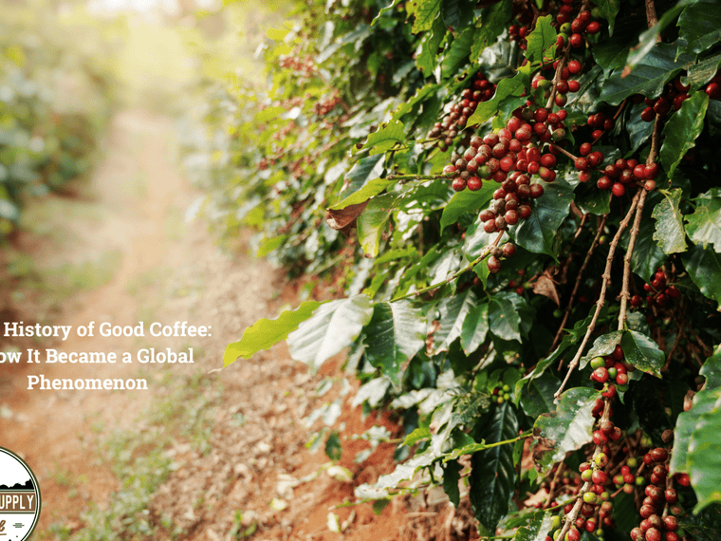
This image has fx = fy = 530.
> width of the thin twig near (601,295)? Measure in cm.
0.4 centimetres.
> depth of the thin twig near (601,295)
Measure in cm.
56.8 centimetres.
